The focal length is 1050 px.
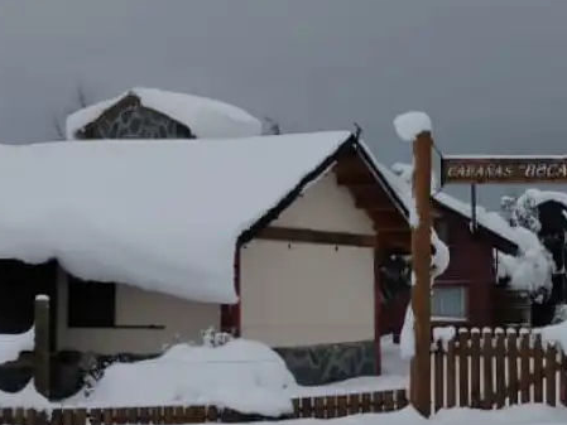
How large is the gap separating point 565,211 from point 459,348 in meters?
17.7

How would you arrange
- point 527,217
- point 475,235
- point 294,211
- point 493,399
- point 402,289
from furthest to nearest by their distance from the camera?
point 527,217 → point 475,235 → point 402,289 → point 294,211 → point 493,399

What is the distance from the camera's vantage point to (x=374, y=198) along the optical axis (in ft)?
63.9

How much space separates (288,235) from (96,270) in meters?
3.17

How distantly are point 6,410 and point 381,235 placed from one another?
9.37m

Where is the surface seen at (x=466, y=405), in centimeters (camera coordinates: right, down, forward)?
(216, 230, 1230)

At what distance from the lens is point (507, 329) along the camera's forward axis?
12.4m

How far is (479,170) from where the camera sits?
13.0 metres

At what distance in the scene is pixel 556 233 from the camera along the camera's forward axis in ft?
92.1

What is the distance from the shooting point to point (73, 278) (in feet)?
58.7

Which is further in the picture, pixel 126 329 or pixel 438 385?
pixel 126 329

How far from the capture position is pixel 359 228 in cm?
1998

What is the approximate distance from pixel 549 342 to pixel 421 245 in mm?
1986

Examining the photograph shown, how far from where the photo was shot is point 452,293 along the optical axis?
31.3 metres

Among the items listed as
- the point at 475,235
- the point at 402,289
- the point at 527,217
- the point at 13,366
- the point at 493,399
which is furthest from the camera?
the point at 527,217

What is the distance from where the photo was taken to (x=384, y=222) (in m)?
20.2

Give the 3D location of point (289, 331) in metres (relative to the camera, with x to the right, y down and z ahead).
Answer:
(0.12, 2.02, 18.07)

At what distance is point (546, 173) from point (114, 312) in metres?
7.97

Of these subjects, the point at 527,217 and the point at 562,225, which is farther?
the point at 527,217

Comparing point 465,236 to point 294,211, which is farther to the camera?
point 465,236

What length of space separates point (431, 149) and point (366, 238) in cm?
745

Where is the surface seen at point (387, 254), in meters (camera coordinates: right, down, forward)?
(2.05, 0.83, 20.86)

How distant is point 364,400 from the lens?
42.7 feet
